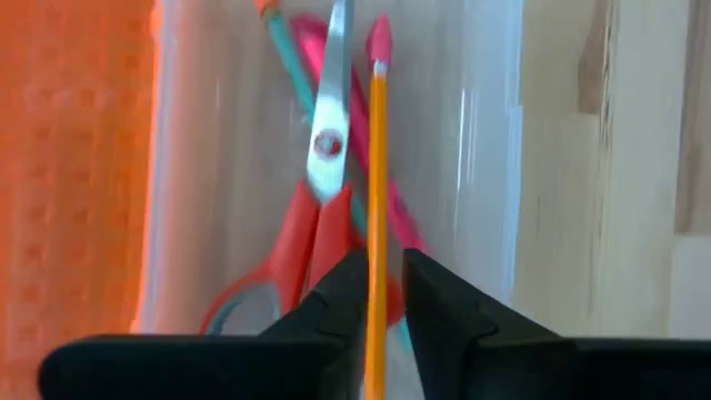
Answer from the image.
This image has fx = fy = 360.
the scissors near (317,200) lateral offset from jaws:
2.6 cm to the left
remaining stroke from the fingertips to the scissors near (317,200):
3.2 cm
lateral correction for the orange pencil near (377,211):
0.4 cm to the left
lens-to-orange pencil near (377,211) distance:
12.4 cm
